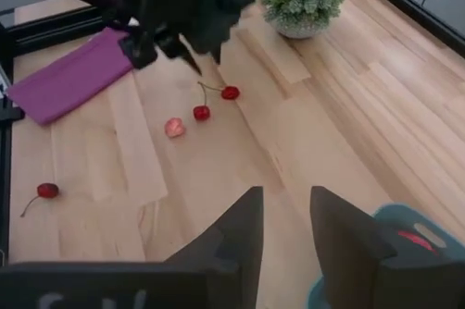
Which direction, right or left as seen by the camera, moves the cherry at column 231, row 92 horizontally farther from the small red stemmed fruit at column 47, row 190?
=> right
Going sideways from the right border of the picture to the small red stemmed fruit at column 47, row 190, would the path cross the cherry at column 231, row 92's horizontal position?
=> yes
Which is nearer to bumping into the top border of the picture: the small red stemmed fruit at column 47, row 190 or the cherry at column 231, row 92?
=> the cherry
